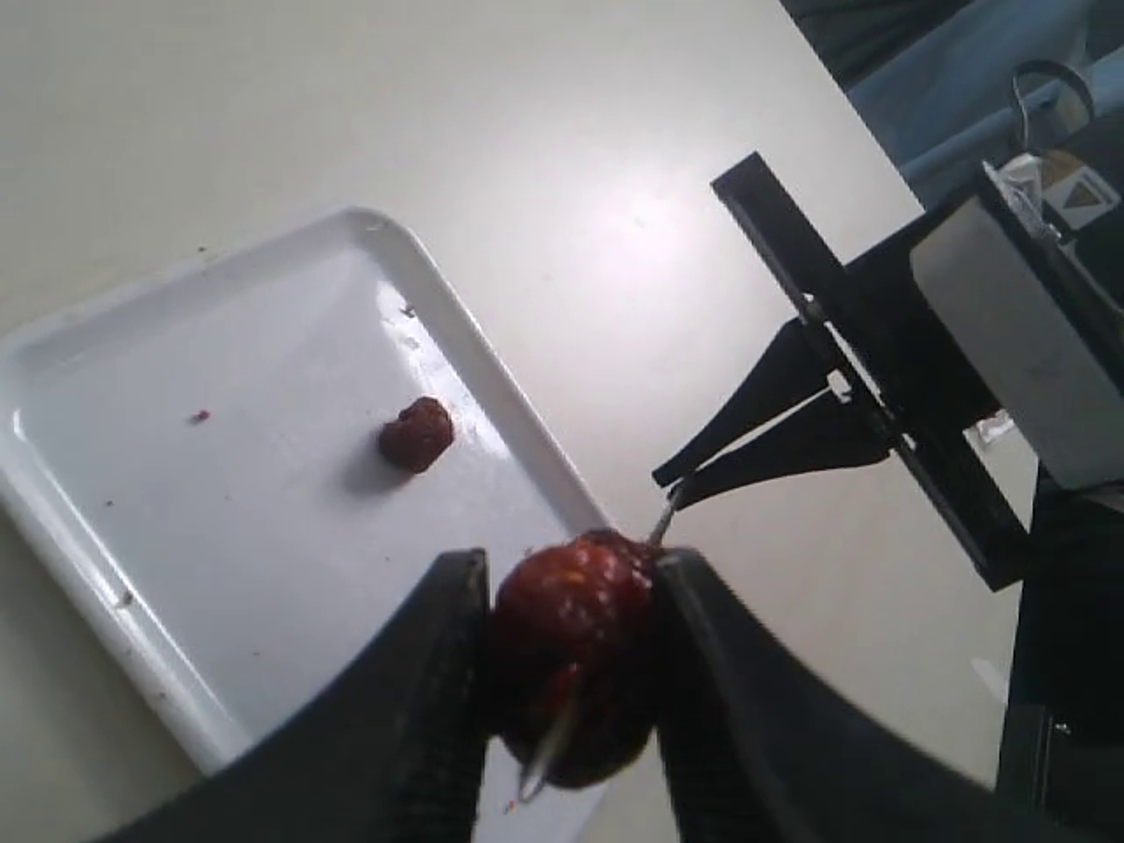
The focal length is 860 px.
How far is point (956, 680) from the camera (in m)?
0.568
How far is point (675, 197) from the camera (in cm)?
56.8
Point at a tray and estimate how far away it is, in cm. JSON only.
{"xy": [197, 482], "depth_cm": 30.0}
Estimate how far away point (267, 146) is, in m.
0.375
